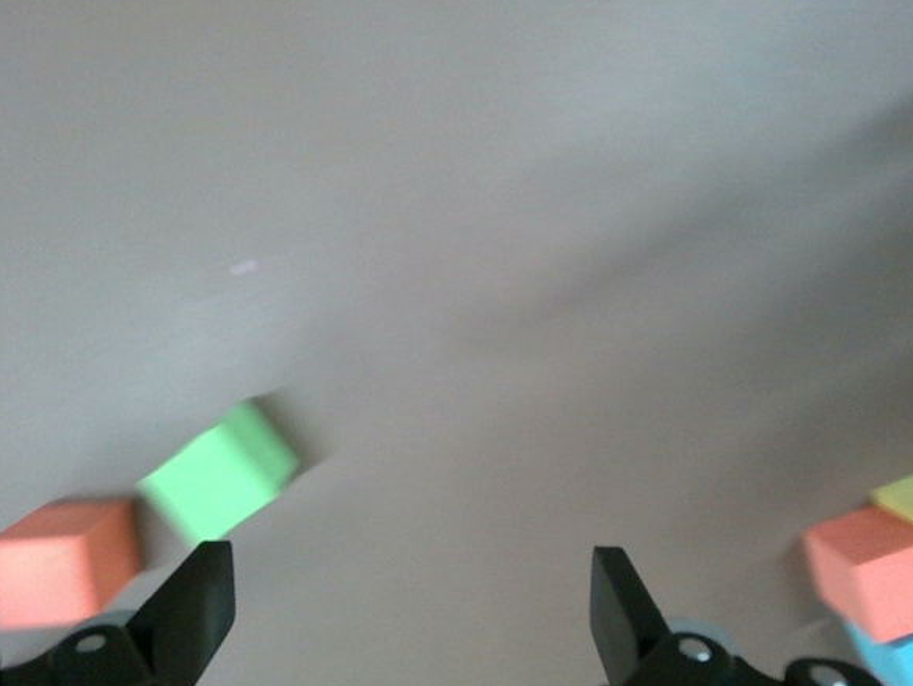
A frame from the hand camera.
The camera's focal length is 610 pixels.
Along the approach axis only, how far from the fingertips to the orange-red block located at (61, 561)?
22 centimeters in the pointing direction.
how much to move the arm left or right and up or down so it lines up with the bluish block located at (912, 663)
Shift it 33 centimeters to the right and 18 centimeters down.
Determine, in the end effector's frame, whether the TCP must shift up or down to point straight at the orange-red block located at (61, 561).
To aim directly at the orange-red block located at (61, 561), the end effector must shift, in its own frame, down.
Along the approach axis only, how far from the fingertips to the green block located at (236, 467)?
The green block located at (236, 467): 22 centimeters.
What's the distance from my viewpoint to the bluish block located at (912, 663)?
Around 41 centimeters.
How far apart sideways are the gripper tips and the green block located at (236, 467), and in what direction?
Just about 13 centimeters to the left.
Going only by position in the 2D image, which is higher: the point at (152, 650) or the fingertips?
The fingertips are higher in the 2D image.
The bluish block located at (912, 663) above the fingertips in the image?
No.
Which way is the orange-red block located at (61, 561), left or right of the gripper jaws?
That's left.
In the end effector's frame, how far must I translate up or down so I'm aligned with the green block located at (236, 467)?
The up/down offset of the green block located at (236, 467) from the tool axis, in the end effector's frame, is 3 centimeters down.
